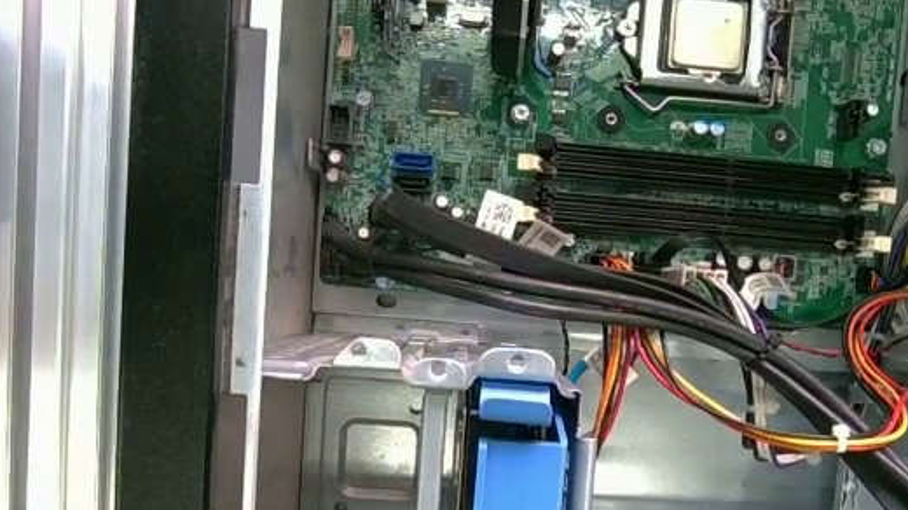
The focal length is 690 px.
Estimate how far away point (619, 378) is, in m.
0.25
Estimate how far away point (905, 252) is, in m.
0.30
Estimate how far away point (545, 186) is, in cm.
29.3
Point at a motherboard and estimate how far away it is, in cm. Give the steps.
Location: (641, 72)
Edges: (329, 84), (890, 121)
Apparent size = sqrt((890 - 329)**2 + (121 - 84)**2) = 562 px
True size ~ 24.5 cm
Distance = focal length * true size / apparent size = 690 * 24.5 / 562 = 30.1 cm
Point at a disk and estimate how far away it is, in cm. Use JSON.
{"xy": [517, 481], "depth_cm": 16.1}
